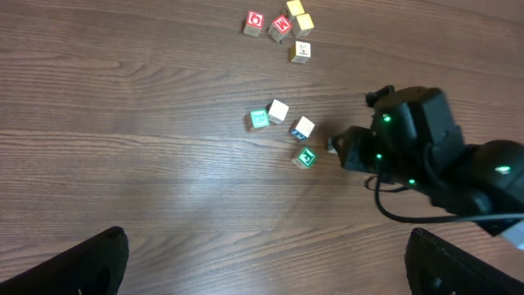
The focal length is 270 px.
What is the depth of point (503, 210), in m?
0.243
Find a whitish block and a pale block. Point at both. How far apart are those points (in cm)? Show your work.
Whitish block: at (277, 109), depth ≈ 47.4 cm
Pale block: at (303, 23), depth ≈ 51.7 cm
Offset in the image plane ≈ 18.2 cm
Depth offset = 51.7 - 47.4 = 4.3 cm
Total distance = √(offset in the image plane² + depth offset²) = √(18.2² + 4.3²) = 18.7 cm
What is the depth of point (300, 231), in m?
0.488
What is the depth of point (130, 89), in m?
0.435
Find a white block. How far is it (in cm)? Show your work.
Pixel: (303, 127)
Edges: (296, 136), (308, 119)
Size in the image = √((308 - 296)² + (136 - 119)²) = 21 px
True size ≈ 3.7 cm
Distance = focal length × true size / size in the image = 270 × 3.7 / 21 = 47.6 cm
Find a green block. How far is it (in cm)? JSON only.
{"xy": [259, 114], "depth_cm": 46.3}
